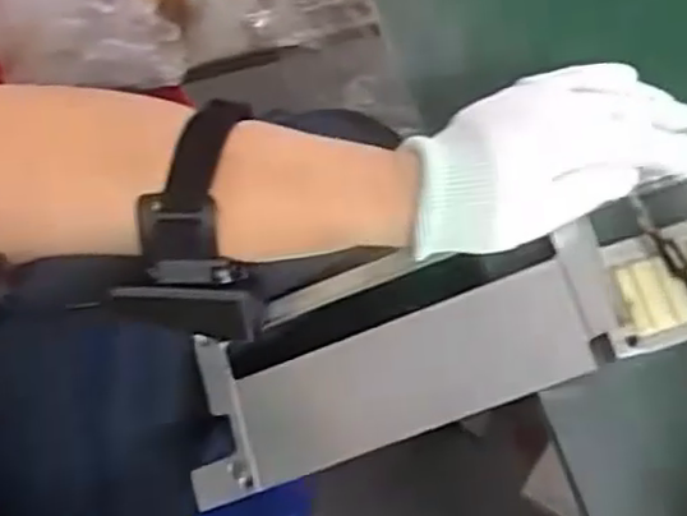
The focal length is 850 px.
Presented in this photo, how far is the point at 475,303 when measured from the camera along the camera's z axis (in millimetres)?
412

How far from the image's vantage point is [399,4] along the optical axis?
1.532ft

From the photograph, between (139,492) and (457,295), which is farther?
(139,492)

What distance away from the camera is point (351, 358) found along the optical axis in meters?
0.427

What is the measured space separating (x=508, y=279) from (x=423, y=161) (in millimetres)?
72

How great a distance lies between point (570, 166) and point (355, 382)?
5.81 inches

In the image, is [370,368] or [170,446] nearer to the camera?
[370,368]

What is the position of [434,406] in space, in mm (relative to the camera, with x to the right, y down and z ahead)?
(44, 71, 407)

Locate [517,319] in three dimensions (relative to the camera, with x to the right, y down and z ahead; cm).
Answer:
(8.4, 3.0, 40.5)

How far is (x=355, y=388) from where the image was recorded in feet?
1.384

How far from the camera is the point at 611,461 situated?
0.403 meters

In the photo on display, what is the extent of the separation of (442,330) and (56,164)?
0.198m

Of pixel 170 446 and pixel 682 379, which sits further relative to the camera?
pixel 170 446

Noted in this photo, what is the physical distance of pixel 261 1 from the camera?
0.863 m

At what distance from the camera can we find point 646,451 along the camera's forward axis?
0.401 m

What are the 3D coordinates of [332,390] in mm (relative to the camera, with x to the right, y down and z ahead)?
(-5, 65, 425)

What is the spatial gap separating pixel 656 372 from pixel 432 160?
15.2 centimetres

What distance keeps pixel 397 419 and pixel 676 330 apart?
0.459 ft

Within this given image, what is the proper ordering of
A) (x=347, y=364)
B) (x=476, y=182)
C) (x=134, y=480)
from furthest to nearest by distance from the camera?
(x=134, y=480) > (x=347, y=364) > (x=476, y=182)

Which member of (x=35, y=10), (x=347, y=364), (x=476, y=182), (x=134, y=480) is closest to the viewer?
(x=476, y=182)

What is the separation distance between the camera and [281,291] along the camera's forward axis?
0.443 metres

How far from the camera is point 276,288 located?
1.454 feet

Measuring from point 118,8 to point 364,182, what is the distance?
49.1 centimetres
